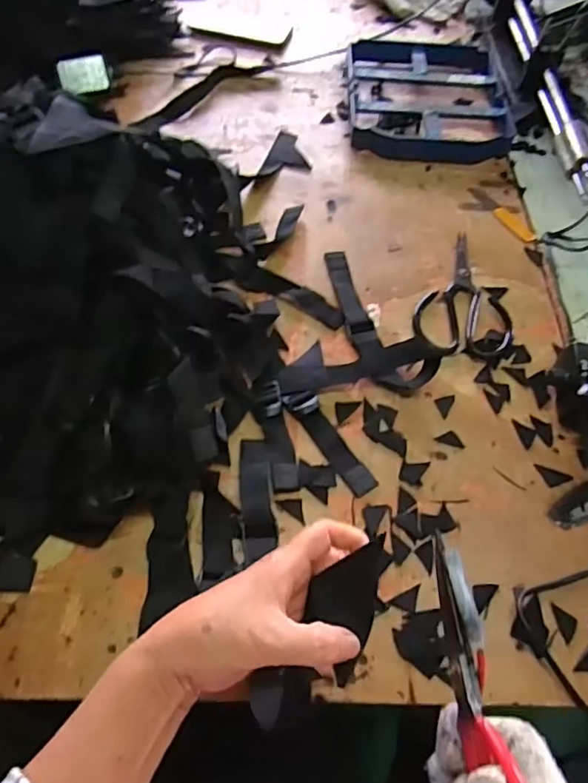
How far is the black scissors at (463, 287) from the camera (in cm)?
63.1
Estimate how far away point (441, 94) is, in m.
0.788
